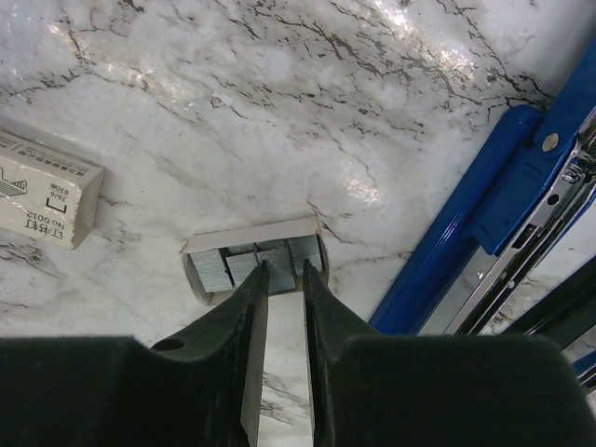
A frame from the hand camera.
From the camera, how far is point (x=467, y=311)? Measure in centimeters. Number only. 14.2
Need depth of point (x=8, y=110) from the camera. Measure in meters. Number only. 0.126
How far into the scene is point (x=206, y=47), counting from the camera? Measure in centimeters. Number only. 11.7
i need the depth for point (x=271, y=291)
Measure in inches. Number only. 6.2
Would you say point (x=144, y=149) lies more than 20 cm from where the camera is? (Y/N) N.
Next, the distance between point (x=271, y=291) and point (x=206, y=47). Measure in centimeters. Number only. 9.6
